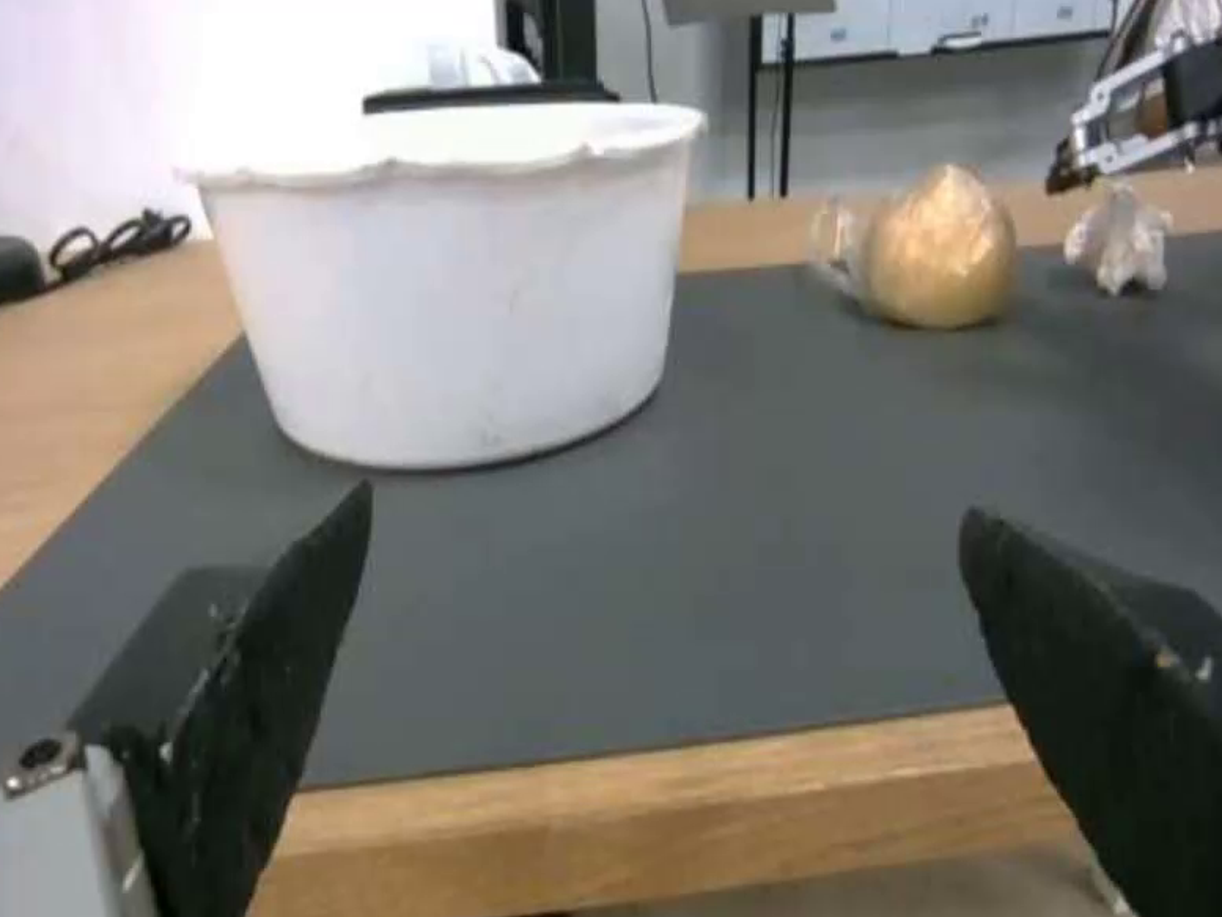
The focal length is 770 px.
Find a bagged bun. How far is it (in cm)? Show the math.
Location: (942, 243)
Edges: (864, 246), (1015, 246)
Span in the image = 1015 - 864 = 151 px
True span ≈ 7.6 cm
Distance from the camera = focal length × true span / span in the image = 770 × 7.6 / 151 = 38.8 cm
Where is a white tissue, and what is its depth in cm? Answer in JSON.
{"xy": [1115, 239], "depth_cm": 44.7}
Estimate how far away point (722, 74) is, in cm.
283.2
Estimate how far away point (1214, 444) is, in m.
0.287
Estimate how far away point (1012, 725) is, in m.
0.188
